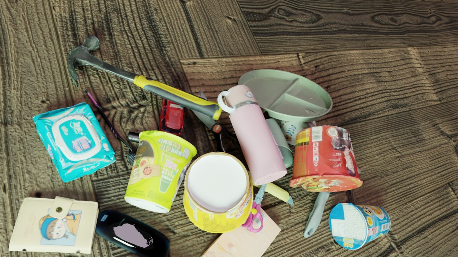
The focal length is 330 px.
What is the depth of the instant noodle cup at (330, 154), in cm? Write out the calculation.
Edge pixels: (290, 181), (362, 181)
Physical size ≈ 14.6 cm
Size in pixels = 362 − 290 = 72 px
Distance = focal length × physical size / size in pixels = 330 × 14.6 / 72 = 66.9 cm
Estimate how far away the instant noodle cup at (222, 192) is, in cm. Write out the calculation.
Edge pixels: (217, 151), (217, 233)
Physical size ≈ 14.7 cm
Size in pixels = 233 − 151 = 82 px
Distance = focal length × physical size / size in pixels = 330 × 14.7 / 82 = 59.2 cm
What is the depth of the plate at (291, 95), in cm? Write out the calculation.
Edge pixels: (238, 84), (332, 103)
Physical size ≈ 23.2 cm
Size in pixels = √((332 − 238)² + (103 − 84)²) = 96 px
Distance = focal length × physical size / size in pixels = 330 × 23.2 / 96 = 79.8 cm
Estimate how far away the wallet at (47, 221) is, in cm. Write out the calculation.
Edge pixels: (15, 222), (96, 226)
Physical size ≈ 12.9 cm
Size in pixels = √((96 − 15)² + (226 − 222)²) = 81 px
Distance = focal length × physical size / size in pixels = 330 × 12.9 / 81 = 52.6 cm
